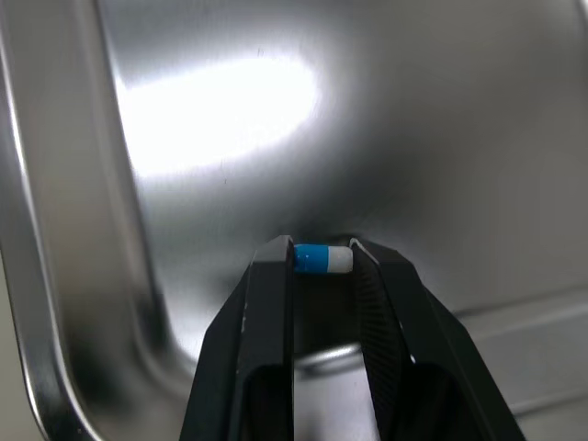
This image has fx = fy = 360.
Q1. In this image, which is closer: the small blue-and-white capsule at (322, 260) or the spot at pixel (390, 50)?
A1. The small blue-and-white capsule at (322, 260), it seems.

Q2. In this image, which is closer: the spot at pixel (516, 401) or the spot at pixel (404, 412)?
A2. The spot at pixel (404, 412), it seems.

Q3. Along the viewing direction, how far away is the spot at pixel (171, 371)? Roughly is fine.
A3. It's 106 millimetres away.

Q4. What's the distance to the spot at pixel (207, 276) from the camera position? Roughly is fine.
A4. Approximately 111 millimetres.

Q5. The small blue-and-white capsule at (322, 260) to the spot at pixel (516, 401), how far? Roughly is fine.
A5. The distance is about 70 millimetres.

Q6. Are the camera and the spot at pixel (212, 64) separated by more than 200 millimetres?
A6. No.

